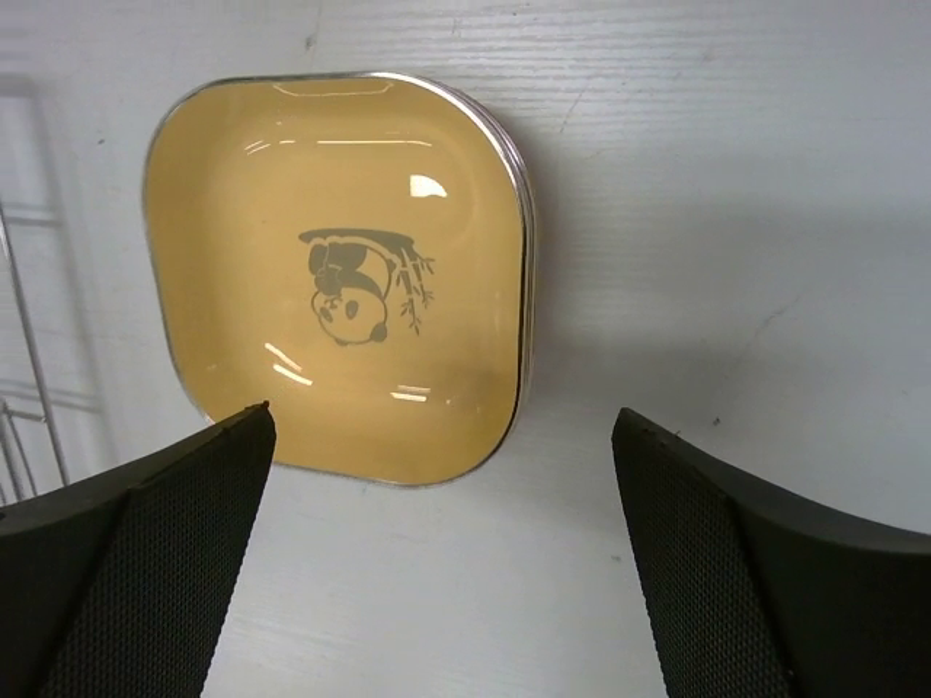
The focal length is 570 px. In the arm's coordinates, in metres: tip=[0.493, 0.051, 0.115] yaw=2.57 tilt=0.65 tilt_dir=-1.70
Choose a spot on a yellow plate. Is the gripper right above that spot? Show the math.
Yellow plate: pixel (341, 221)
Where the gripper would land: (518, 335)
Error right in the image ≈ -0.076 m
Error up in the image ≈ 0.043 m
Image right, in the arm's axes = (cos(yaw), sin(yaw)) = (cos(2.57), sin(2.57)) = (-0.841, 0.541)
Image up, in the arm's axes = (-sin(yaw), cos(yaw)) = (-0.541, -0.841)
Move = error right · image right + error up · image up = -0.076 · (-0.841, 0.541) + 0.043 · (-0.541, -0.841) = (0.041, -0.077) m
New position = tip + move = (0.493, 0.051) + (0.041, -0.077) = (0.534, -0.026) m
Distance to move = √(0.041² + (-0.077)²) = 0.087 m
Lined up (within 0.02 m)? 0.087 ≥ 0.02, so no
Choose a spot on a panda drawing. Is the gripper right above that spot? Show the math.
Panda drawing: pixel (357, 265)
Where the gripper would land: (518, 335)
Error right in the image ≈ -0.071 m
Error up in the image ≈ 0.024 m
Image right, in the arm's axes = (cos(yaw), sin(yaw)) = (cos(2.57), sin(2.57)) = (-0.841, 0.541)
Image up, in the arm's axes = (-sin(yaw), cos(yaw)) = (-0.541, -0.841)
Move = error right · image right + error up · image up = -0.071 · (-0.841, 0.541) + 0.024 · (-0.541, -0.841) = (0.047, -0.059) m
New position = tip + move = (0.493, 0.051) + (0.047, -0.059) = (0.540, -0.008) m
Distance to move = √(0.047² + (-0.059)²) = 0.075 m
Lined up (within 0.02 m)? 0.075 ≥ 0.02, so no
